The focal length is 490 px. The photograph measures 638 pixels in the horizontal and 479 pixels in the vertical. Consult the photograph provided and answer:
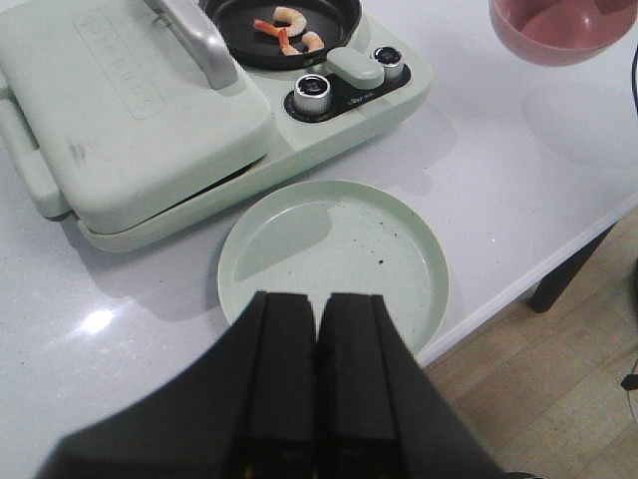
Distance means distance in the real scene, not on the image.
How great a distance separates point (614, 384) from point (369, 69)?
3.823ft

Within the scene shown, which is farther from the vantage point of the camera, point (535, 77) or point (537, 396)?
point (537, 396)

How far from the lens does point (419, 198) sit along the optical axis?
1.524ft

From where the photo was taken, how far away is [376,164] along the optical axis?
0.487 metres

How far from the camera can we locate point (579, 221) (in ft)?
1.490

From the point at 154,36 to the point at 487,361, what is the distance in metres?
1.107

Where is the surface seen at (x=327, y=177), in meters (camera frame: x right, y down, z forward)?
(0.007, -0.039, 0.473)

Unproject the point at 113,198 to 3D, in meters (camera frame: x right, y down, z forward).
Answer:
(-0.142, -0.013, 0.338)

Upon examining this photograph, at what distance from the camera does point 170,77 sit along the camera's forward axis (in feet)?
1.266

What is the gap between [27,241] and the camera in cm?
42.0

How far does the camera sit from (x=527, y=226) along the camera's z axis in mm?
449

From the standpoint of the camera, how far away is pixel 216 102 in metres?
0.374

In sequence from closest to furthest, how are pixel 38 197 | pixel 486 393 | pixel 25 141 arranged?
pixel 38 197, pixel 25 141, pixel 486 393

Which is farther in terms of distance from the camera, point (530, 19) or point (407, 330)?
point (530, 19)

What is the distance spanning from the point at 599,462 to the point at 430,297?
1.001m

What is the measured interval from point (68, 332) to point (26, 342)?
0.030 meters

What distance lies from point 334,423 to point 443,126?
1.585 feet

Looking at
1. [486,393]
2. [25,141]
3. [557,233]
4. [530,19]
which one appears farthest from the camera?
[486,393]

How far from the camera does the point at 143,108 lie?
0.371m

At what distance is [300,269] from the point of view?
1.338ft

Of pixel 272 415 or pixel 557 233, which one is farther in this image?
pixel 557 233

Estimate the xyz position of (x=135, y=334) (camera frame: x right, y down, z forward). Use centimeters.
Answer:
(-14.1, 9.0, 37.6)

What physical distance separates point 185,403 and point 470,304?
0.362 metres
